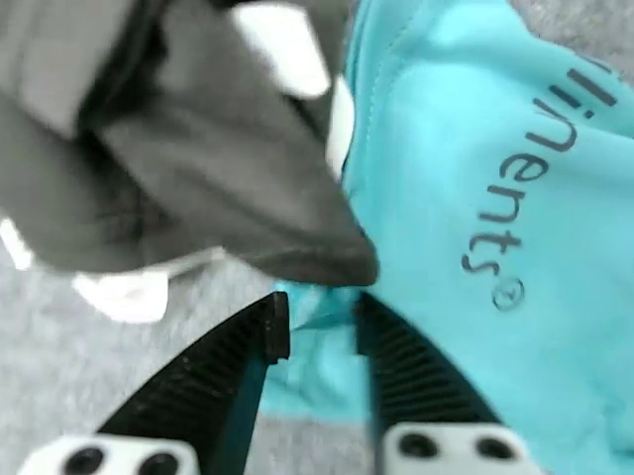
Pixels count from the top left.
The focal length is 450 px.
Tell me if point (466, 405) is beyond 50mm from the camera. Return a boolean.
True

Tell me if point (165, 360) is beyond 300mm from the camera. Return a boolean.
False

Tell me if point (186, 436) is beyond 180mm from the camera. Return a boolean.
False

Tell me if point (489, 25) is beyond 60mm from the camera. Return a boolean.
True

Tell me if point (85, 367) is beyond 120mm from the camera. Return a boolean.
True

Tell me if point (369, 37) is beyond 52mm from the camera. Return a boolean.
True

